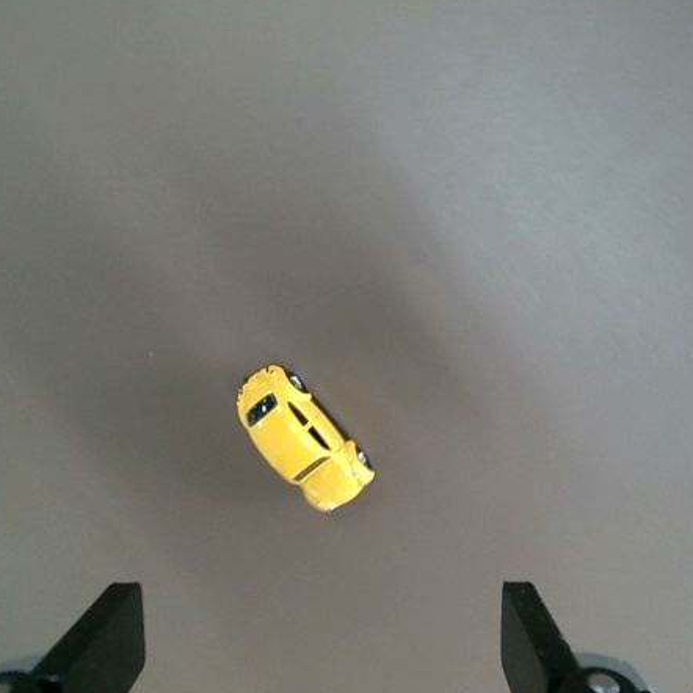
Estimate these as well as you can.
### What's the fingertip-to-target distance if the target is the yellow beetle car, in centimeters?
About 22.3 centimeters.

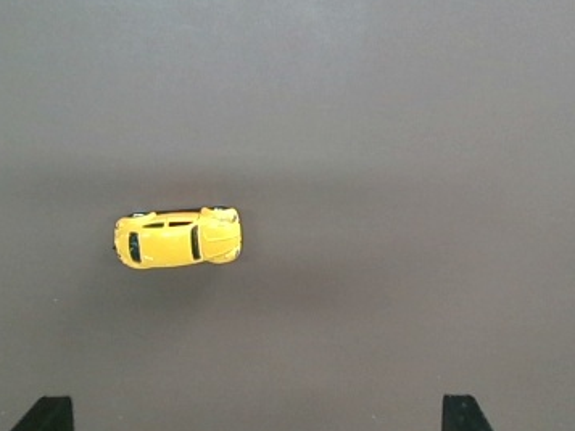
### What's the fingertip-to-target distance if the target is the yellow beetle car, in centimeters?
About 35.6 centimeters.

